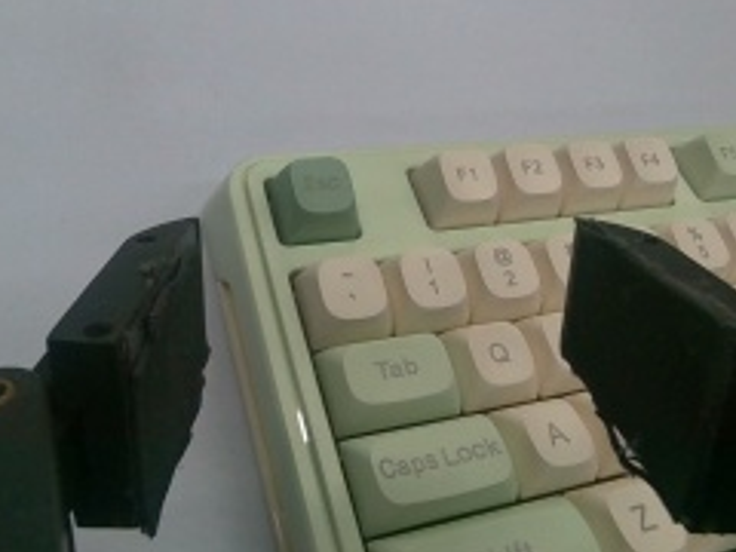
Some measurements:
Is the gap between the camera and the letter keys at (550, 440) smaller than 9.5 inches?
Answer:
yes
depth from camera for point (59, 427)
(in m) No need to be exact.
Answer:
roughly 0.07 metres
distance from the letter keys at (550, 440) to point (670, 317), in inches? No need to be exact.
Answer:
roughly 2 inches
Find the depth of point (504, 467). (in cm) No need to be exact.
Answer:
roughly 13 centimetres
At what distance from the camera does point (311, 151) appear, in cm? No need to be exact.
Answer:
roughly 21 centimetres
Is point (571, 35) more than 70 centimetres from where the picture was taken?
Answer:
no
